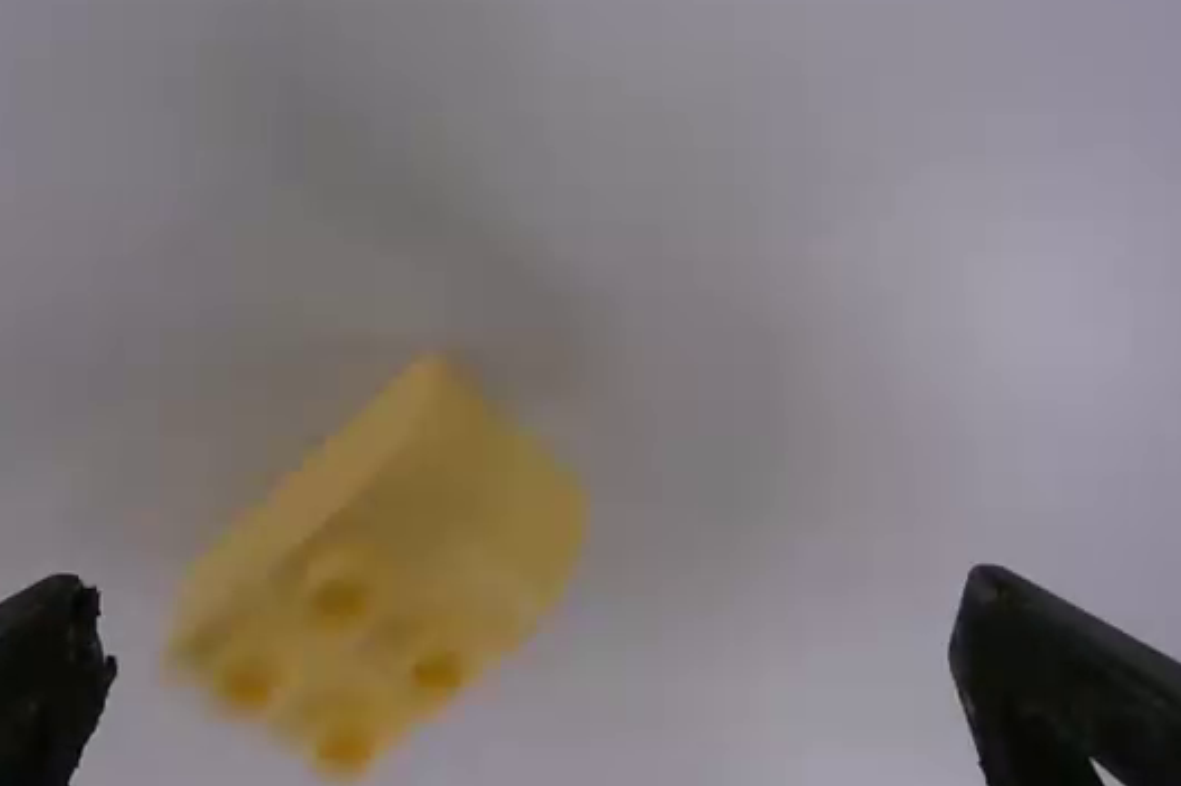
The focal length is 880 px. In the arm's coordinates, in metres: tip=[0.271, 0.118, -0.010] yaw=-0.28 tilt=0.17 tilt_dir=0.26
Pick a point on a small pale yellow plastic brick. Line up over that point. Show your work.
Small pale yellow plastic brick: pixel (416, 549)
Spot straight below the gripper: (511, 547)
Offset right in the image ≈ -0.011 m
Offset up in the image ≈ 0.003 m
Image right, in the arm's axes = (cos(yaw), sin(yaw)) = (cos(-0.28), sin(-0.28)) = (0.961, -0.276)
Image up, in the arm's axes = (-sin(yaw), cos(yaw)) = (0.276, 0.961)
Move = offset right * image right + offset up * image up = -0.011 * (0.961, -0.276) + 0.003 * (0.276, 0.961) = (-0.010, 0.006) m
Target = tip + move = (0.271, 0.118) + (-0.010, 0.006) = (0.261, 0.124) m
Length of the move = sqrt((-0.010)^2 + 0.006^2) = 0.012 m
Lined up before the move (within 0.02 m)? 0.012 < 0.02, so yes
